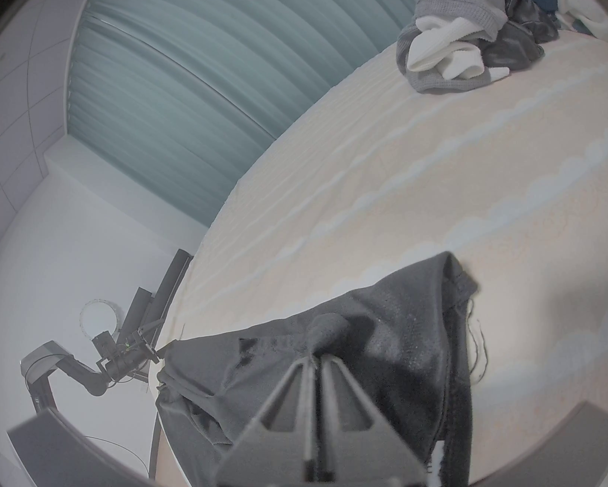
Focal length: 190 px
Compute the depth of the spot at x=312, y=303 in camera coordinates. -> I'd estimate 152 mm.
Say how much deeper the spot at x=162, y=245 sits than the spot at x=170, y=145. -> 502 mm.
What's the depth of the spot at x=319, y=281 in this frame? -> About 159 mm.
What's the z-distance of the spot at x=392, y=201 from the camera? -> Depth: 144 mm.
